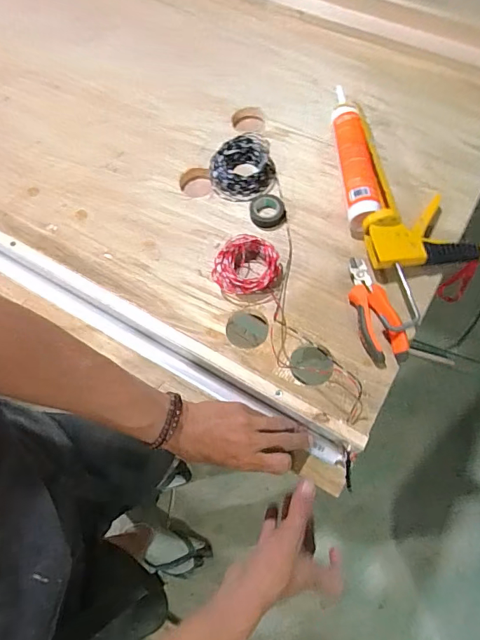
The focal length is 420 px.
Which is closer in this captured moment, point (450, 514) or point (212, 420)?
point (212, 420)

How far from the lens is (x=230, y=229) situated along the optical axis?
65.4cm

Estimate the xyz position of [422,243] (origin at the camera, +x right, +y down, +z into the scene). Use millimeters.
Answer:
(250, -104, 572)

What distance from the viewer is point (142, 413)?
0.417 metres

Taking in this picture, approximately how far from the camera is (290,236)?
2.084ft

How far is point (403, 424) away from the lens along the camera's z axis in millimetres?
1268

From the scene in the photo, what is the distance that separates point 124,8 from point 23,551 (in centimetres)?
112.6

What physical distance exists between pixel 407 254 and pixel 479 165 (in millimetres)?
244

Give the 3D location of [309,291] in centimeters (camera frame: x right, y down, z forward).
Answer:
(9.9, -4.0, 59.9)

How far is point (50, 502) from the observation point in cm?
37.0

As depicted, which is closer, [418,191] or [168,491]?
[418,191]

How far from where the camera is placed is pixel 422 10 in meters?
0.780

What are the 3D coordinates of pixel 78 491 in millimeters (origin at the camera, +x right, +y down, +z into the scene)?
(-158, 167, 417)

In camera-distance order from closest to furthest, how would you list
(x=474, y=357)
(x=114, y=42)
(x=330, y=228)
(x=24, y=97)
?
1. (x=330, y=228)
2. (x=24, y=97)
3. (x=114, y=42)
4. (x=474, y=357)

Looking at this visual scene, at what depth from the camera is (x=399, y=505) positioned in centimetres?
126.3

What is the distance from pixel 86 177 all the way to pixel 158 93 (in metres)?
0.225

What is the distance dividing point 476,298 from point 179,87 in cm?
121.1

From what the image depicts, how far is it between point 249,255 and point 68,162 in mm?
386

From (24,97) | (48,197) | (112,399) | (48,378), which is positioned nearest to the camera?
(48,378)

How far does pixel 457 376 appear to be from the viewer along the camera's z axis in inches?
57.58

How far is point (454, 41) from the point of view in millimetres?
757

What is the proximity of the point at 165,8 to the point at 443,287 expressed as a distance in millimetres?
869

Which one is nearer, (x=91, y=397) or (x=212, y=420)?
(x=91, y=397)
